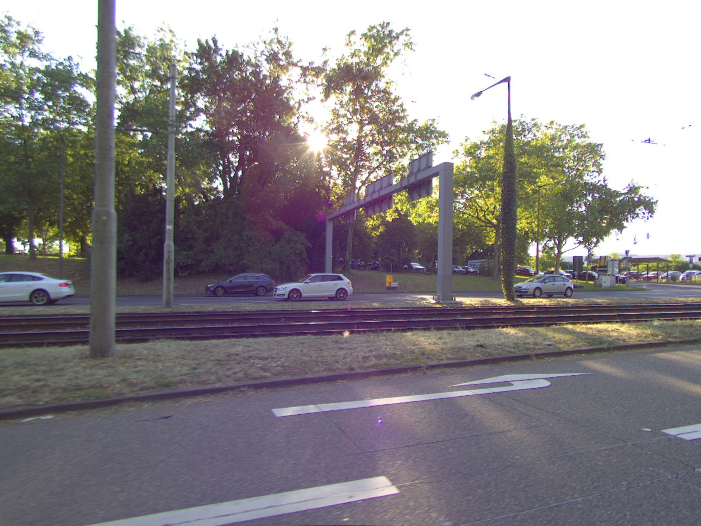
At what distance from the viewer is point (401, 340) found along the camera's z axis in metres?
7.07

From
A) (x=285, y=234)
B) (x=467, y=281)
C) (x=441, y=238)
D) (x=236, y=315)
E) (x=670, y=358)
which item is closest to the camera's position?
(x=670, y=358)

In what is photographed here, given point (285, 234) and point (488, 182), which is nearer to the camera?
point (285, 234)

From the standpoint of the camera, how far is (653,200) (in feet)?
177

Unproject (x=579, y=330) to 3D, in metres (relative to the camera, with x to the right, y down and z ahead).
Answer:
(4.53, 1.29, 8.62)

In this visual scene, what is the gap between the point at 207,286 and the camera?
3019 cm

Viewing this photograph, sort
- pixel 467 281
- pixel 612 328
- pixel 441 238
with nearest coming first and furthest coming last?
pixel 612 328 < pixel 441 238 < pixel 467 281

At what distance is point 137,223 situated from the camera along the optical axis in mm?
31314

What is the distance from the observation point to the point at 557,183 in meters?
44.9

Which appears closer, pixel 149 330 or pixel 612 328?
pixel 149 330

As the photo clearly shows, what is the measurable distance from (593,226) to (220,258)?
131ft

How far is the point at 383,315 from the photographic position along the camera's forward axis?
464 inches

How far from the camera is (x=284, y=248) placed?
35511 mm

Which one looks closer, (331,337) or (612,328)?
(331,337)

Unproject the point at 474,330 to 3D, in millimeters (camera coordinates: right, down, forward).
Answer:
(2327, 1227, 8163)

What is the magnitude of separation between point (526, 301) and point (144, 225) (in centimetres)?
2654

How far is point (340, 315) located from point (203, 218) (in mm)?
24904

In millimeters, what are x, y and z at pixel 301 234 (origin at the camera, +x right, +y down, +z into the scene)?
(-4099, -2305, 35850)

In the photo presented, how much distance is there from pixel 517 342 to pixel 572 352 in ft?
2.98

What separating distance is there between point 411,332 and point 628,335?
4.41 metres

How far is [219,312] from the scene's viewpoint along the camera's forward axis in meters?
12.0

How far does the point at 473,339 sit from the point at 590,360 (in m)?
1.79

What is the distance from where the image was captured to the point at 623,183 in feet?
180
